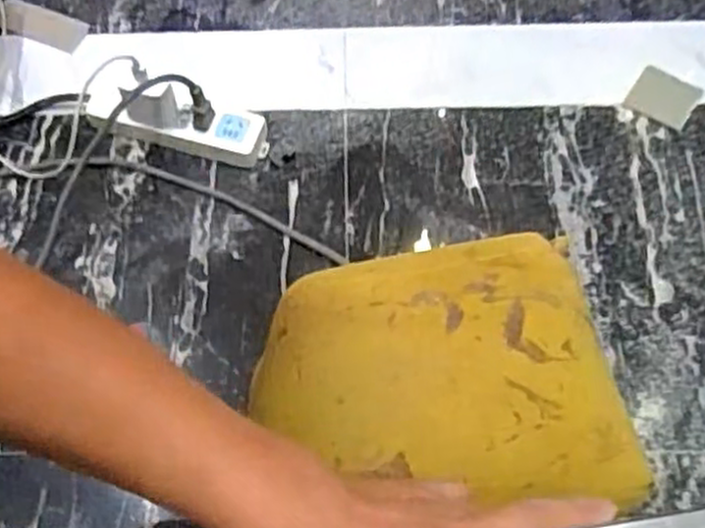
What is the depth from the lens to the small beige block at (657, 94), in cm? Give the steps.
Opposite edges: (633, 83), (693, 113)
True size across the line of sight ≈ 7.5 cm
Size in pixels = √((693 − 633)² + (113 − 83)²) = 67 px
Focal length ≈ 780 px
Depth = focal length × true size / size in pixels = 780 × 7.5 / 67 = 87.3 cm
